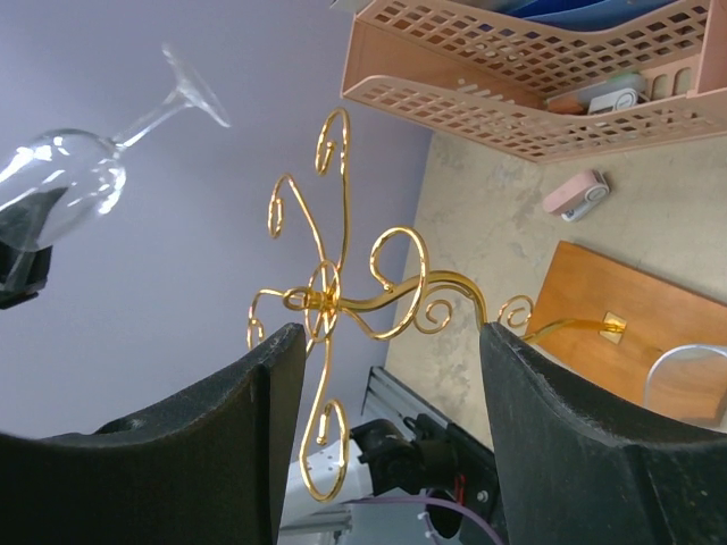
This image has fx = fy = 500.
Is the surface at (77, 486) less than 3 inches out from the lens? yes
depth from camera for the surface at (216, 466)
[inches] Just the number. 3.0
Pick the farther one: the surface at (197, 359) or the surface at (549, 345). surface at (197, 359)
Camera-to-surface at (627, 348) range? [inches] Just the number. 17.5
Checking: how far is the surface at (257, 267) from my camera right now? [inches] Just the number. 32.6
